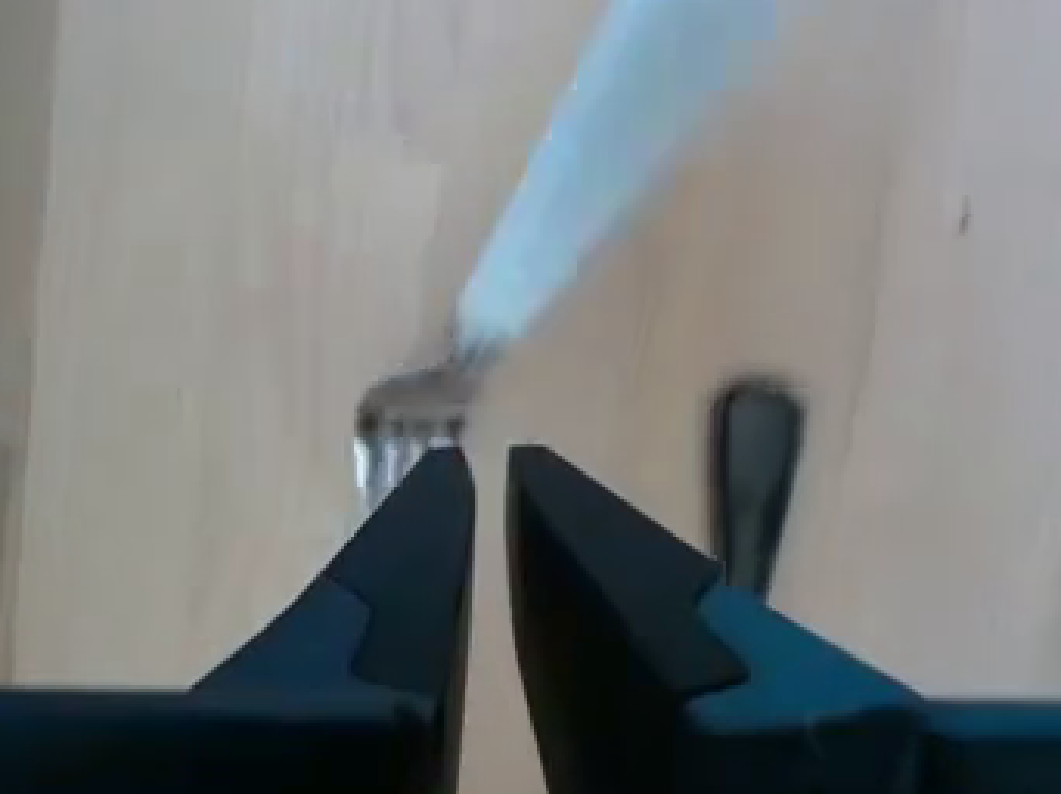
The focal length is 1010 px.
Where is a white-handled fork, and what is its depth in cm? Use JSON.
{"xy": [609, 113], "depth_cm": 21.1}
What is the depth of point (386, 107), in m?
0.22
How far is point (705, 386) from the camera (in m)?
0.21
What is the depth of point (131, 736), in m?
0.04
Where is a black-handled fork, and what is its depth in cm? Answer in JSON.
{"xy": [755, 463], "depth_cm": 21.4}
